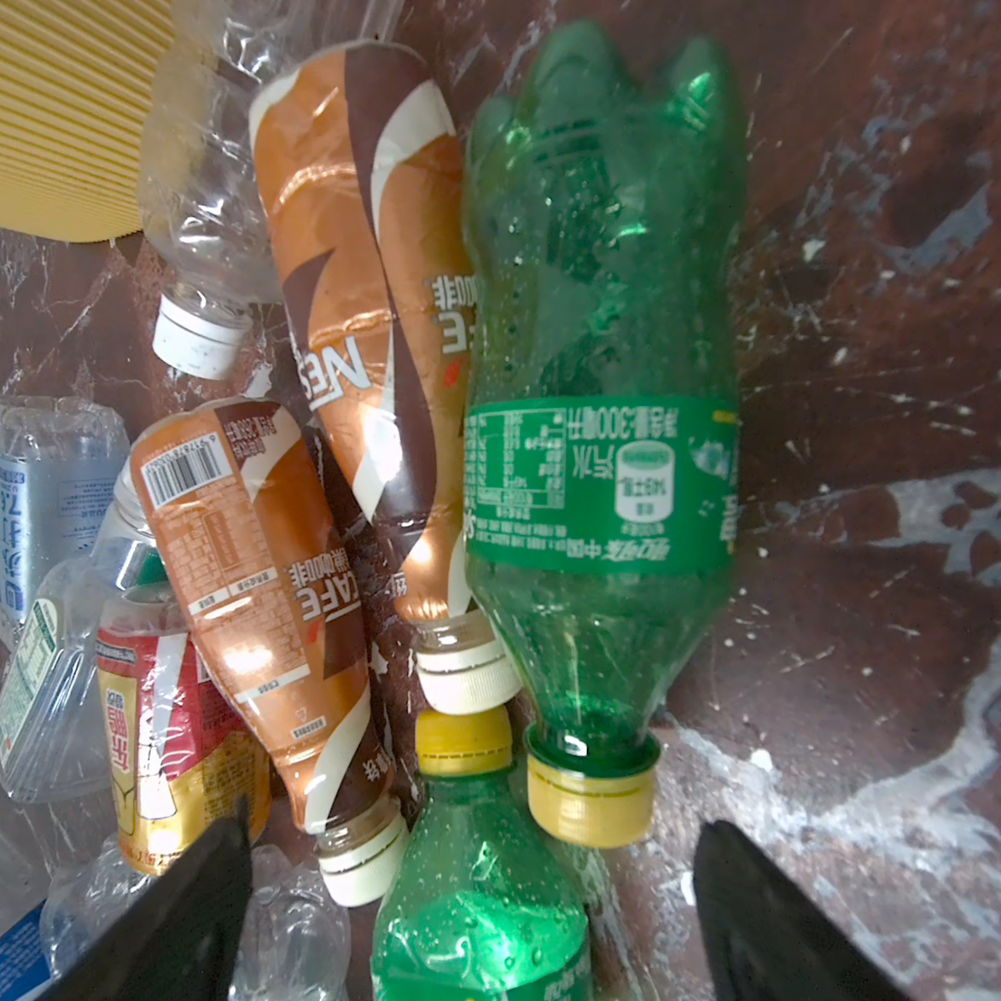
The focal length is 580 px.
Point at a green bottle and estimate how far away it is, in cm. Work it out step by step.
Position in the image: (608, 172)
Edge pixels: (465, 432), (738, 438)
Size in pixels = √((738 − 465)² + (438 − 432)²) = 273 px
Real size ≈ 5.6 cm
Distance from the camera = focal length × real size / size in pixels = 580 × 5.6 / 273 = 11.9 cm
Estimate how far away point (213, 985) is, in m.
0.082
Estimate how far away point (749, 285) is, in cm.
14.5
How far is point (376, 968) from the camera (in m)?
0.161
